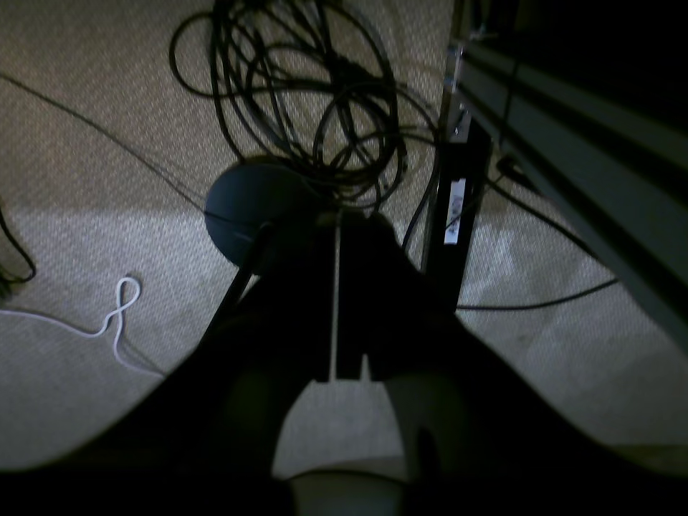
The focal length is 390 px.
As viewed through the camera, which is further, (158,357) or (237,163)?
(158,357)

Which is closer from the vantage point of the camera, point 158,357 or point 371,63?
point 371,63

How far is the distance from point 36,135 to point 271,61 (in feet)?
1.055

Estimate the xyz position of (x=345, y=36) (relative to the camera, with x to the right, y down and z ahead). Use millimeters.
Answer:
(2, -231, 407)

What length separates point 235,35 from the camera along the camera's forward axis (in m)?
0.411

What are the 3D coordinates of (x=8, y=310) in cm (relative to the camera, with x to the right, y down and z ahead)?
(-56.3, 8.9, 66.0)

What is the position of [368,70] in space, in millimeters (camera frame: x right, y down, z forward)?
(26, -202, 421)

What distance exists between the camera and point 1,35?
44.2 centimetres

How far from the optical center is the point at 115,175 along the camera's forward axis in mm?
508

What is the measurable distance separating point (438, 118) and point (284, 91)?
0.174 metres

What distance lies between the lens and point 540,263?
0.516 metres

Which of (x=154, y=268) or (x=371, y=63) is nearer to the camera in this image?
(x=371, y=63)

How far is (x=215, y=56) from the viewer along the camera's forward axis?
423mm

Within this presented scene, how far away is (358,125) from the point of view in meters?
0.448

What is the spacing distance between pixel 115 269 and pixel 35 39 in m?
0.300

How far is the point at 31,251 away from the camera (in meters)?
0.595

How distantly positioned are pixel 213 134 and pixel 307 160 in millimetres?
115

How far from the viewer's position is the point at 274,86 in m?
0.435

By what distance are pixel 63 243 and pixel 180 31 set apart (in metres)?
0.362

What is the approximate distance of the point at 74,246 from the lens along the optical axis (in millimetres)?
576

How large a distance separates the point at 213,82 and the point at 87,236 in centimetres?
30.5
